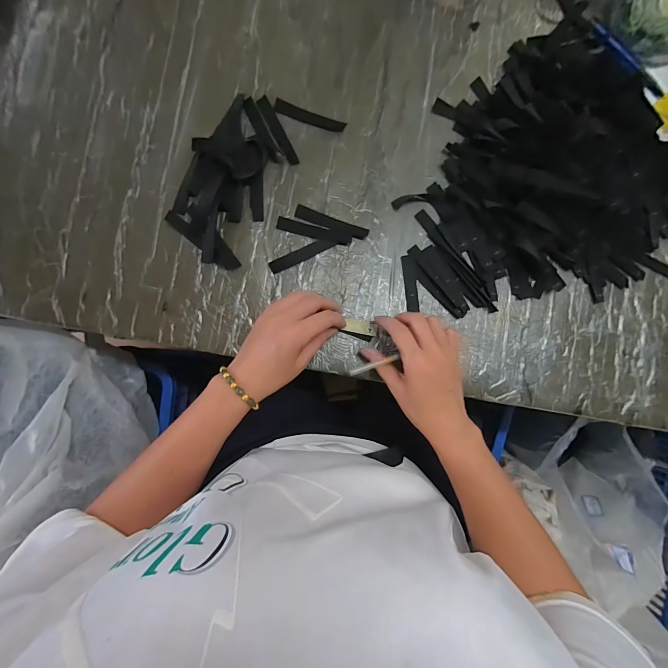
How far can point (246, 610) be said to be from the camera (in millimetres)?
160

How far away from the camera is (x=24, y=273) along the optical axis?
373mm

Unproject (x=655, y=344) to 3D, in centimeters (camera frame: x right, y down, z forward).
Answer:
(40.1, 1.4, 40.6)

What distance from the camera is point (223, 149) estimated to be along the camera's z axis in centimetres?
39.1

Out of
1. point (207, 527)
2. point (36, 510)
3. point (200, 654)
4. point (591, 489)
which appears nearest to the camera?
point (200, 654)

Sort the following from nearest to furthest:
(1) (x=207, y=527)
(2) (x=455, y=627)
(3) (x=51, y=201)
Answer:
(2) (x=455, y=627) < (1) (x=207, y=527) < (3) (x=51, y=201)

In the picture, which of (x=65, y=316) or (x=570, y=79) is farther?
(x=570, y=79)

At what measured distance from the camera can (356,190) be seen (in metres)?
0.404

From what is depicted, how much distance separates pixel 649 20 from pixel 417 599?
2.166ft

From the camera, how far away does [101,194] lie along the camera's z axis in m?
0.383

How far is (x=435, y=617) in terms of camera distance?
0.171 m

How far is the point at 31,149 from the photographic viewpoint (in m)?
0.386

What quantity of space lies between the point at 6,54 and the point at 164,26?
186mm

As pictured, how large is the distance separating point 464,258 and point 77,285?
46.0 cm

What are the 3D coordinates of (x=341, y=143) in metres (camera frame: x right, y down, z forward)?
(0.009, -0.238, 0.407)

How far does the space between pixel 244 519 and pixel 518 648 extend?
161 mm

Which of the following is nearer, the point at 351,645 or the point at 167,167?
the point at 351,645

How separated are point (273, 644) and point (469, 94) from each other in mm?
562

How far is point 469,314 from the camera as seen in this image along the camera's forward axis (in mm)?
399

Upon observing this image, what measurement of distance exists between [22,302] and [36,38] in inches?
12.53

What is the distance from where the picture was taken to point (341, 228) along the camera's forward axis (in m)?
0.401

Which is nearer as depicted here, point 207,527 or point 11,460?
point 207,527

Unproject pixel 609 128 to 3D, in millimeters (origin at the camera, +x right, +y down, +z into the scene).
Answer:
(330, -245, 389)
